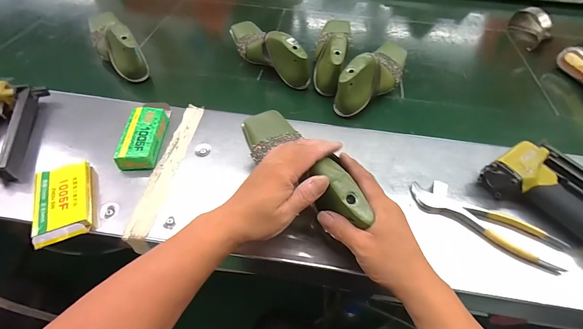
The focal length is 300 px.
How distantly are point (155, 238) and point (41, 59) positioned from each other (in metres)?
0.643

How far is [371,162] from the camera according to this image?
18.23 inches

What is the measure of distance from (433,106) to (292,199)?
0.467 m

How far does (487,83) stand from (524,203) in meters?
0.658

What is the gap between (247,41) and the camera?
2.110ft

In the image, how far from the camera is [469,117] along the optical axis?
0.647m

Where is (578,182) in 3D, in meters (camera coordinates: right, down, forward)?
(0.419, 0.027, 0.433)

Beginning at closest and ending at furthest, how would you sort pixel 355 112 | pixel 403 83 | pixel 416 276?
1. pixel 416 276
2. pixel 355 112
3. pixel 403 83

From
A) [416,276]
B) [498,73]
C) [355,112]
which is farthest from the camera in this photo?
[498,73]

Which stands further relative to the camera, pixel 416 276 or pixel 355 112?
pixel 355 112

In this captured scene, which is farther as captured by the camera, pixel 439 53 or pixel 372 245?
pixel 439 53

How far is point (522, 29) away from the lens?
82.9 cm

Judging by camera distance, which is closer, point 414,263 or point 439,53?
point 414,263

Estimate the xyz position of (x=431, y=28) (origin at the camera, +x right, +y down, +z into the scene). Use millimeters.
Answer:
(397, -385, 839)

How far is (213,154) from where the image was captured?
46.5 centimetres

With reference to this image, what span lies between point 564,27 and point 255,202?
3.736ft

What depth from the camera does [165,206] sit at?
40.4cm

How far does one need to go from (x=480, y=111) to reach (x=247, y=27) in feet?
1.809

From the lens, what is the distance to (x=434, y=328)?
10.80 inches

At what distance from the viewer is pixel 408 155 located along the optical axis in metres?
0.466

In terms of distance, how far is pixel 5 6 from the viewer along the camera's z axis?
34.04 inches

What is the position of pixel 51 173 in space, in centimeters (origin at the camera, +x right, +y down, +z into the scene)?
(-32.6, 1.2, 40.3)

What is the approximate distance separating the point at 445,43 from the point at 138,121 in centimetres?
73.7
